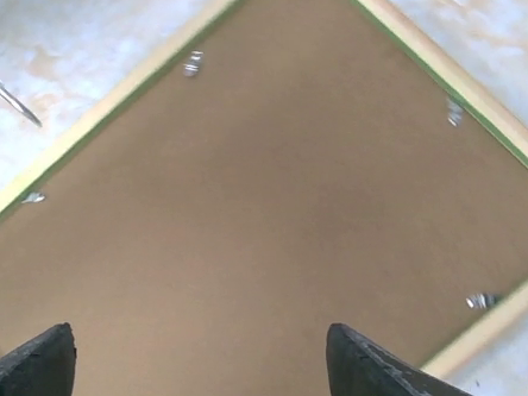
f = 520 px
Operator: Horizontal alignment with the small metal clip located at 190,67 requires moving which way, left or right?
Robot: left
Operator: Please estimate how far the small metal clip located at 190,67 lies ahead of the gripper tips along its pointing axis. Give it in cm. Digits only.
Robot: 31.3
